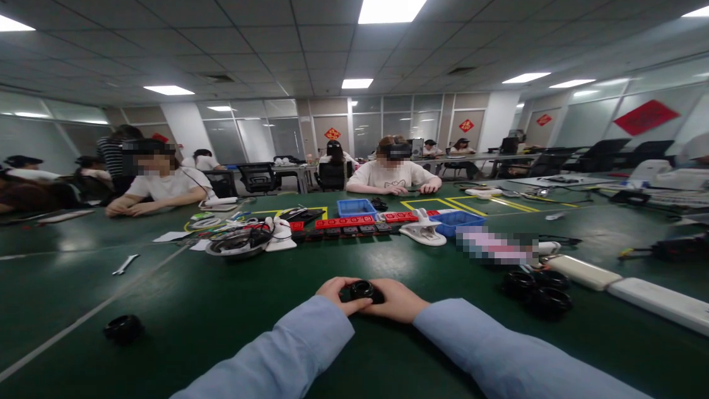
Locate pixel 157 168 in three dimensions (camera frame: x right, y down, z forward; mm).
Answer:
(-1123, -234, 1063)

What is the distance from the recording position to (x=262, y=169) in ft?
10.340

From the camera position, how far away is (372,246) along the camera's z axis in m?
0.554

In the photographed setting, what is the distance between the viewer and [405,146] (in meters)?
1.149

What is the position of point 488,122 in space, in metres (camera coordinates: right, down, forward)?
(3.740, -2.861, 5.760)

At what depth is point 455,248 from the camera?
546 millimetres

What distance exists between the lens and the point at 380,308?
30.8 centimetres

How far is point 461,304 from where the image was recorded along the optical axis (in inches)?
11.94

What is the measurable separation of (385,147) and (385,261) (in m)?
0.907

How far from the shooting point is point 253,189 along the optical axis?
2752 mm

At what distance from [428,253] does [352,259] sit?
0.198m

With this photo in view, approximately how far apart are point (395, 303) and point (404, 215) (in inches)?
15.96

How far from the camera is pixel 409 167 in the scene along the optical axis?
1296 mm

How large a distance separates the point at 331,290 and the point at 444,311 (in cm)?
17.0

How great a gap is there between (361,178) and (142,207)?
4.008 feet

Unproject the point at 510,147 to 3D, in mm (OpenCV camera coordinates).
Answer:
(2824, -1254, 3724)

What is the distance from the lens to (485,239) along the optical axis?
501 mm

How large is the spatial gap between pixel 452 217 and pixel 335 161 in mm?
1880

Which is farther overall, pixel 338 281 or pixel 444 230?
pixel 444 230
